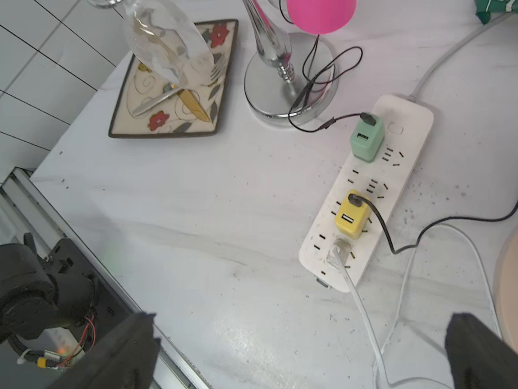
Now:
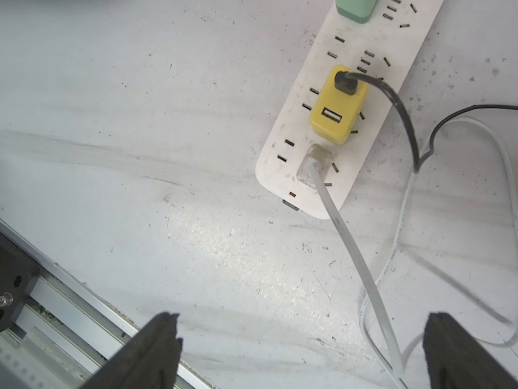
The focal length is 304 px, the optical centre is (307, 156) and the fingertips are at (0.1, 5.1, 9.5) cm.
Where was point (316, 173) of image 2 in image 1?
[339, 258]
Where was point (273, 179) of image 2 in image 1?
[310, 261]
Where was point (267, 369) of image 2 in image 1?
out of view
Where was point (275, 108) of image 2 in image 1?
[313, 213]
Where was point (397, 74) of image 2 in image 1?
[393, 195]
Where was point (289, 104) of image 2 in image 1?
[322, 211]
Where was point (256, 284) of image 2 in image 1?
[295, 346]
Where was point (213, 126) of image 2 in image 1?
[272, 224]
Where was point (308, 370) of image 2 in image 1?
out of view
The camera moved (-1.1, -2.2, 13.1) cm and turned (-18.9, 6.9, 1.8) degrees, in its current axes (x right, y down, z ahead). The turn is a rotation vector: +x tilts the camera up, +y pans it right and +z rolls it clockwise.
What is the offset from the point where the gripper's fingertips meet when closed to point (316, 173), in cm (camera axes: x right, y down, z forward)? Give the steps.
Match in image 1: (339, 258)
Lens distortion: small, but non-square pixels can throw off triangulation
Depth by eye ≈ 22.2 cm
Right of the camera = (x - centre x) * depth / focal length = (316 - 307) * 22.2 / 304 = 0.7 cm
Down from the camera = (y - centre y) * depth / focal length = (173 - 156) * 22.2 / 304 = 1.2 cm
Offset = (right, down, depth) - fingertips = (0.7, 1.2, 22.2) - (0.1, 5.1, 9.5) = (0.6, -3.9, 12.7) cm
Would closing now pinch that exact spot? no
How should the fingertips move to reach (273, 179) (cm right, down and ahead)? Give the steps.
Match in image 1: (310, 261)
Lens distortion: small, but non-square pixels can throw off triangulation
Depth by eye ≈ 24.5 cm
Right of the camera ≈ -2.7 cm
Down from the camera ≈ 1.7 cm
Offset = (right, down, depth) - fingertips = (-2.7, 1.7, 24.5) - (0.1, 5.1, 9.5) = (-2.8, -3.4, 15.0) cm
Would closing now pinch that exact spot? no
